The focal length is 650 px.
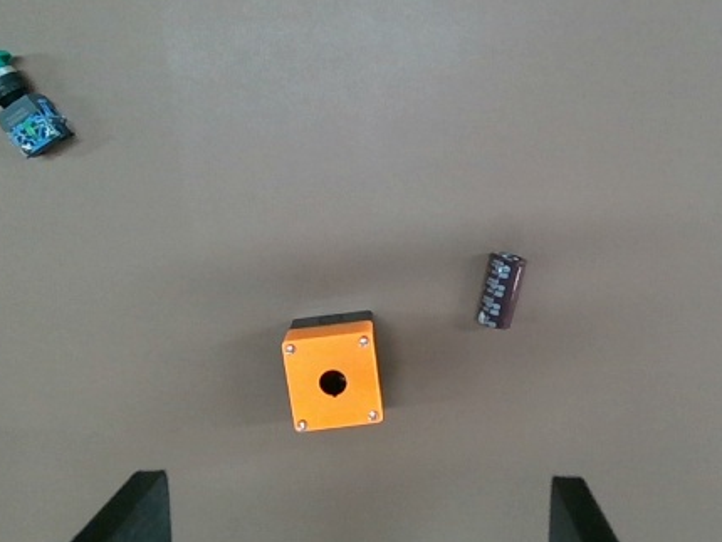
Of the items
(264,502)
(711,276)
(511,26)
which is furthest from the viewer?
(264,502)

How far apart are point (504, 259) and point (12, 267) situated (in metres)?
0.419

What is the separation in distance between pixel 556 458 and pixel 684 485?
5.21 inches

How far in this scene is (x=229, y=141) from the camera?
21.45 inches

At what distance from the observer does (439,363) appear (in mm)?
586

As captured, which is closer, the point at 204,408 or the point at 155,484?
the point at 155,484

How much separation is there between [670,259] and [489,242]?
16.5 centimetres

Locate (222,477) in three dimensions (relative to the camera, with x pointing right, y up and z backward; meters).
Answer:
(-0.127, -0.192, -0.617)

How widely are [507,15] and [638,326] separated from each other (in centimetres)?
29.7

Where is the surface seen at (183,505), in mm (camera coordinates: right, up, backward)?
(-165, -220, -625)

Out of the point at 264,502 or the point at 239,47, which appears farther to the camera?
the point at 264,502

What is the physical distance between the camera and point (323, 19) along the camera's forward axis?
0.520 m

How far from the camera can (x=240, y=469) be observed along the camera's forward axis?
614 mm

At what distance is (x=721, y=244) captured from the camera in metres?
0.555

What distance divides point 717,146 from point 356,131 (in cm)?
31.1

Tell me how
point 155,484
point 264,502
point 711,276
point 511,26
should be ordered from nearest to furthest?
point 155,484
point 511,26
point 711,276
point 264,502

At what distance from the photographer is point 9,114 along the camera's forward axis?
0.515m

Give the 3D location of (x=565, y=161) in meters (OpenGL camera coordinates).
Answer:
(0.174, 0.093, -0.542)

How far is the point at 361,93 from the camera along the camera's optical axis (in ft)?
1.748

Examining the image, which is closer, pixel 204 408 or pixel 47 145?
pixel 47 145

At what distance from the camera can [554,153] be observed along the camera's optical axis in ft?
1.773

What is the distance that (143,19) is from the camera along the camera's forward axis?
524mm

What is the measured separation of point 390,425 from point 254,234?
21.4cm
